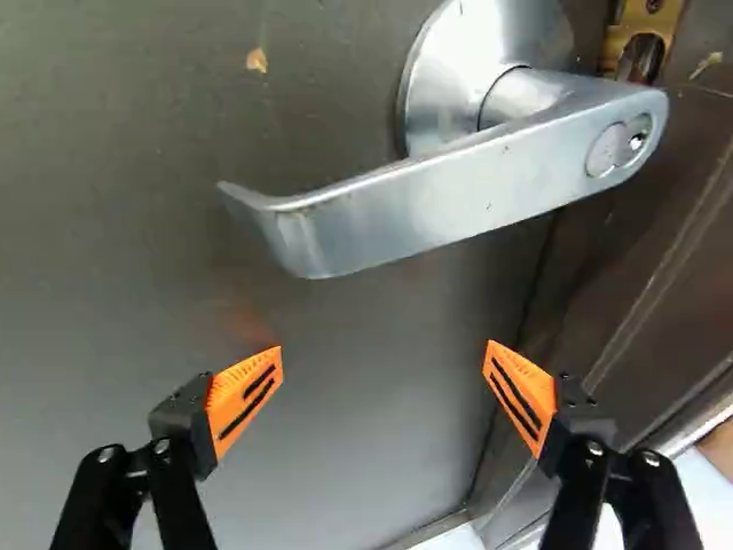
Prompt: What is the true 3D distance from point [170, 519] to point [620, 461]? Roughly is fine.
Response: 155mm

Prompt: Quick check: how far is point [582, 438] from point [141, 60]? Roughly is fine.
Response: 210mm

Prompt: From the camera, how far is point [620, 461]? Roughly is fine.
Response: 101mm

Prompt: Is the separation between point [242, 376] and the camera under 300mm? Write 1 for yes and 0 for no.
Response: 1

Prompt: Camera-to-point [580, 445] range? Roughly is fine.
Response: 104mm

